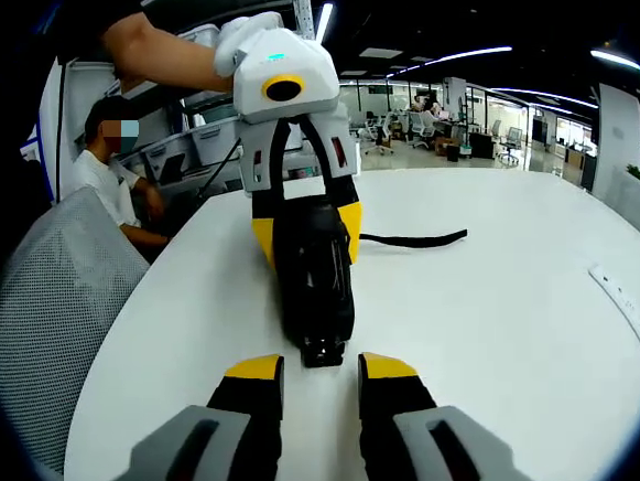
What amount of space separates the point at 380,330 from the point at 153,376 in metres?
0.182

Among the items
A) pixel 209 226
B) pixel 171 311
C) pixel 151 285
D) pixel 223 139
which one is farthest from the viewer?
pixel 223 139

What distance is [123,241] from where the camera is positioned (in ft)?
0.806

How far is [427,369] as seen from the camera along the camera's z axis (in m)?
0.121

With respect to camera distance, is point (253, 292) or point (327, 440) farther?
point (253, 292)

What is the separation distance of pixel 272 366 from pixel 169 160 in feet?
4.398

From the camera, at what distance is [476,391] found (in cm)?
9.7

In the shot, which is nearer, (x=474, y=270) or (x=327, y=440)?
(x=327, y=440)

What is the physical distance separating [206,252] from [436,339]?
276 mm

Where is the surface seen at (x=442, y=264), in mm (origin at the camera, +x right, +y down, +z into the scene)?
(121, 23, 208)

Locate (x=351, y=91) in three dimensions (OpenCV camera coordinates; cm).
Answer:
(78.8, -377.5, 498.1)

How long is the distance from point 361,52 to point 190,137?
4986mm

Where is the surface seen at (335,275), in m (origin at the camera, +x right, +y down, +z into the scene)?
(0.009, 0.020, 0.130)

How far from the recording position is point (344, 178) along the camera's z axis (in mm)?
177

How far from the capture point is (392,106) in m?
4.954

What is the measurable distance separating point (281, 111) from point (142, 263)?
0.287 meters

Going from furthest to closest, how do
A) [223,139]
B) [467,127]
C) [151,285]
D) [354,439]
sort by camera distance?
1. [467,127]
2. [223,139]
3. [151,285]
4. [354,439]

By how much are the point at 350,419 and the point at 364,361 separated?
4.4 cm

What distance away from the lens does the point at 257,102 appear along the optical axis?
0.137 m

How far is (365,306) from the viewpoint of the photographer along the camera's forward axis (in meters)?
0.177

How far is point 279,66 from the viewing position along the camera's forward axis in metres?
0.113

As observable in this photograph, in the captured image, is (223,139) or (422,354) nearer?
(422,354)

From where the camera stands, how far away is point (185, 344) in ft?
0.506
